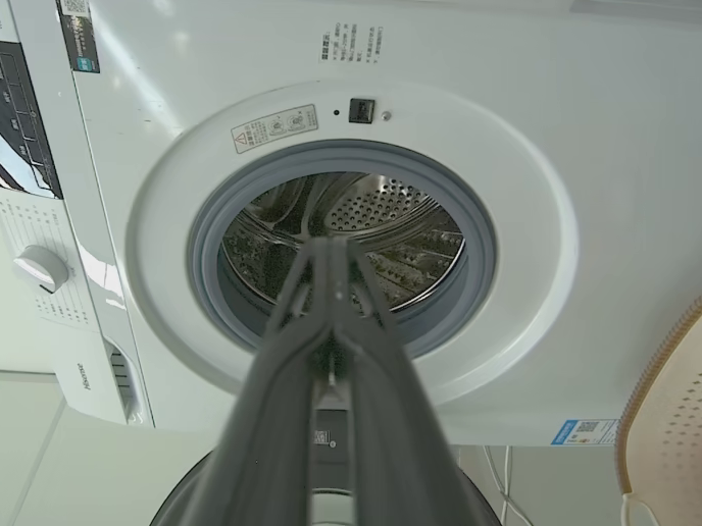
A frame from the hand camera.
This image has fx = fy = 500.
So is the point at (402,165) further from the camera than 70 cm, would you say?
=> no
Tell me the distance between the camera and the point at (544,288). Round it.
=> 59 cm
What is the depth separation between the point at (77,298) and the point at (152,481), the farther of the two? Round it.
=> 78 cm
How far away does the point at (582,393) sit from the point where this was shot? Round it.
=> 70 cm
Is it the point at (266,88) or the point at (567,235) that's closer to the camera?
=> the point at (266,88)
